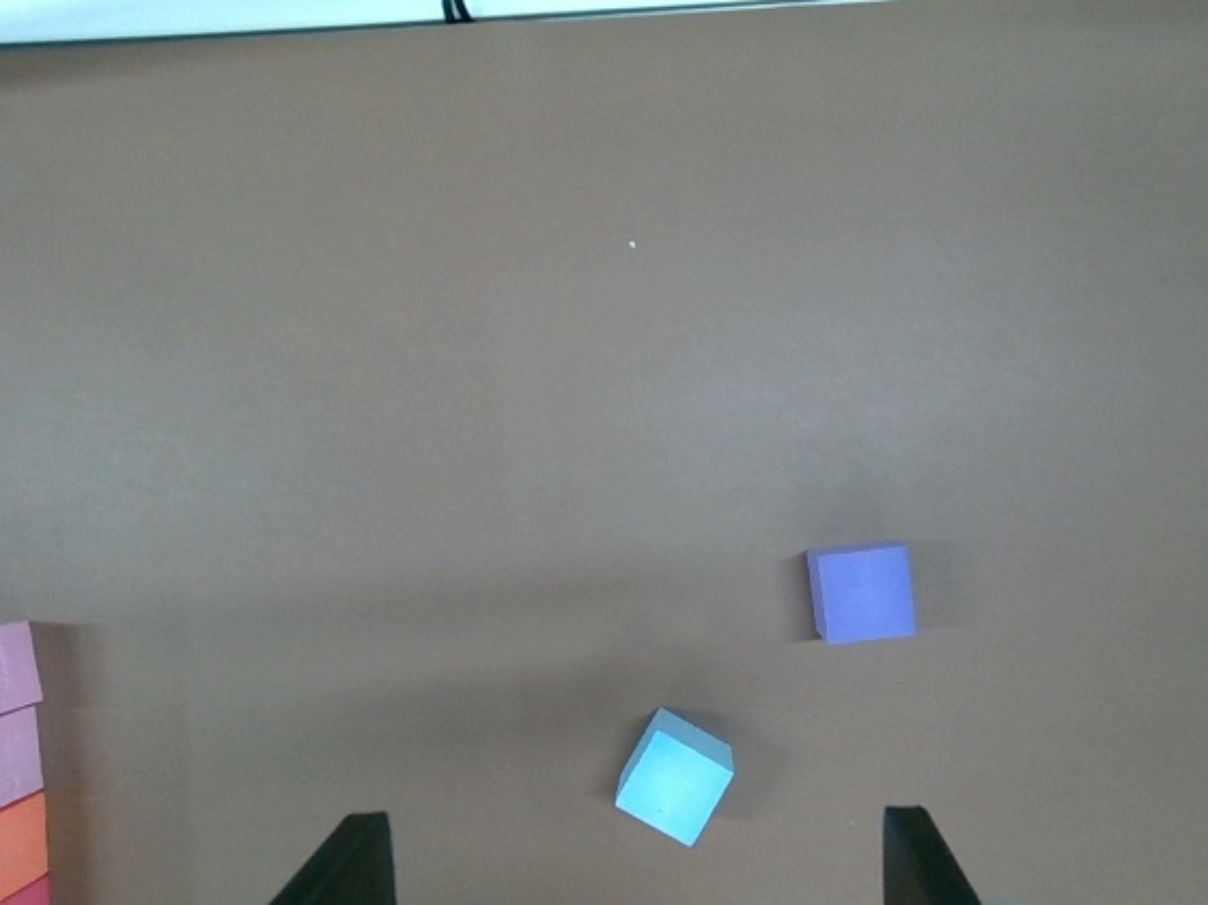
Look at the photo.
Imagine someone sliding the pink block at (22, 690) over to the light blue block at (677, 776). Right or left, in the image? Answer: right
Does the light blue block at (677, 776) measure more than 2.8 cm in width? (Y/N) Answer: Y
